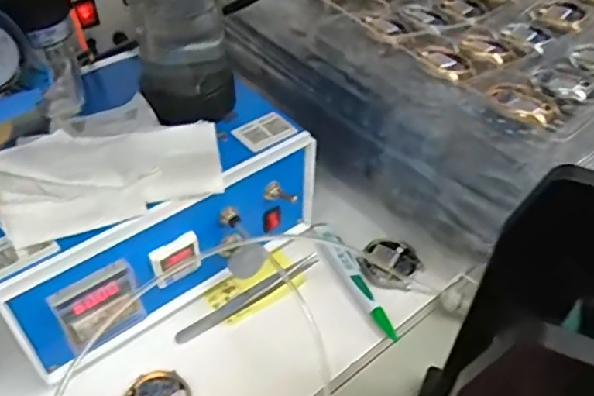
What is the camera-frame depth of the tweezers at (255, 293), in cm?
45.0
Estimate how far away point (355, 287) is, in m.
0.452
